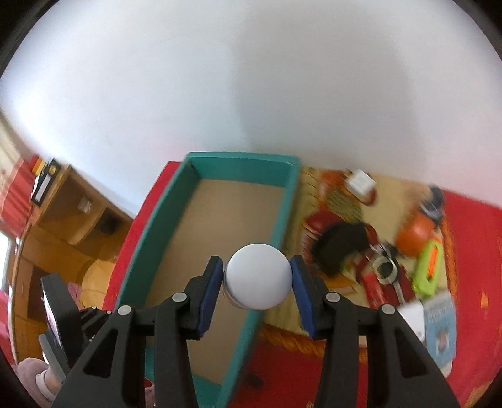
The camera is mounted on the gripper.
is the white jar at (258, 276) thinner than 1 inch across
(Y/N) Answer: N
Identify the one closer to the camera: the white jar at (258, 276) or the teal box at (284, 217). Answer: the white jar
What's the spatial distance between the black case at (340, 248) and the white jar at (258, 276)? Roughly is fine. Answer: 5 inches
